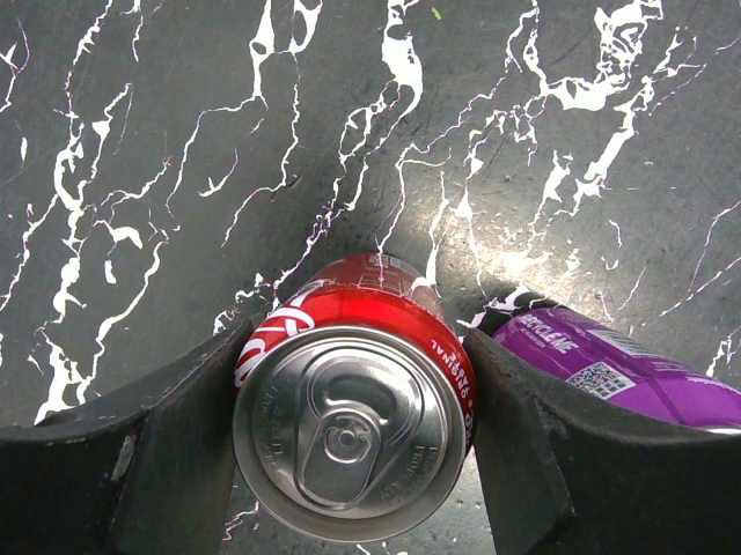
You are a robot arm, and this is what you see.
How much distance separates the camera from the purple can at x=648, y=383 in metres? Answer in JSON. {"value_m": 0.117}
How much jaw opening does the red can at x=353, y=399 require in metres? Answer in JSON. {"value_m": 0.061}
